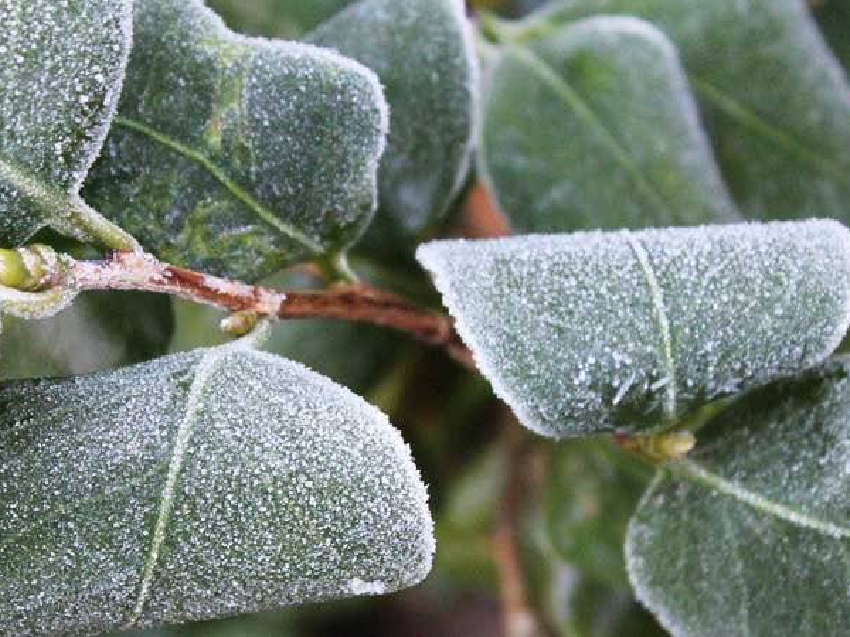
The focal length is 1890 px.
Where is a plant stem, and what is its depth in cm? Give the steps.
Position in the image: (267, 299)
Opposite edges: (70, 265), (454, 330)
Apparent span = sqrt((454 - 70)^2 + (330 - 265)^2) = 389 px
True span ≈ 3.3 cm
Depth = focal length * true span / apparent span = 1890 * 3.3 / 389 = 16.0 cm
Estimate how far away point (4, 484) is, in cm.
14.4
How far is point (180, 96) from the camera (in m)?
0.159
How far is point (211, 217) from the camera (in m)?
0.161
